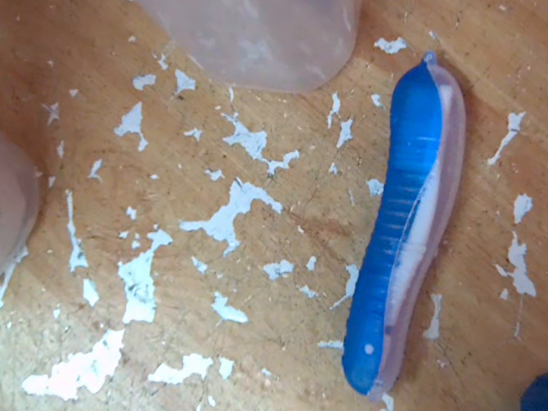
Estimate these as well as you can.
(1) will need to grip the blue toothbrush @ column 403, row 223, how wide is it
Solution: Just about 2.3 centimetres.
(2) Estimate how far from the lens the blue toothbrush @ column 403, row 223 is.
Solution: It's about 17.8 centimetres away.
